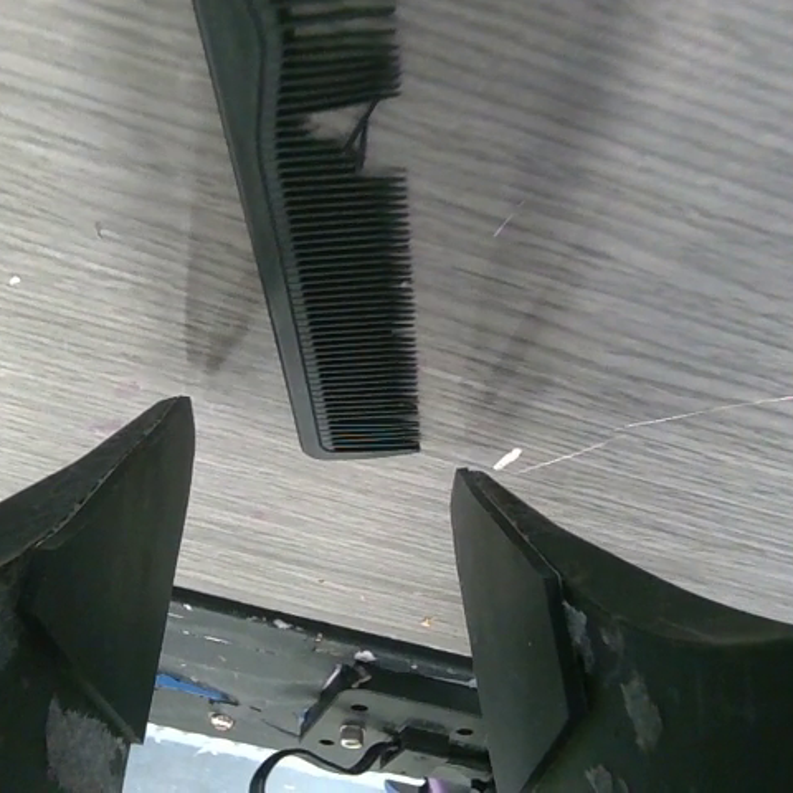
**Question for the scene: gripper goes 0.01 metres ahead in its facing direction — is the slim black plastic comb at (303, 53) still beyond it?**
yes

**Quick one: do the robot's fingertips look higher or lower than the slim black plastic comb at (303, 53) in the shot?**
lower

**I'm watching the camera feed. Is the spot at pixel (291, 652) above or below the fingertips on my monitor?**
below

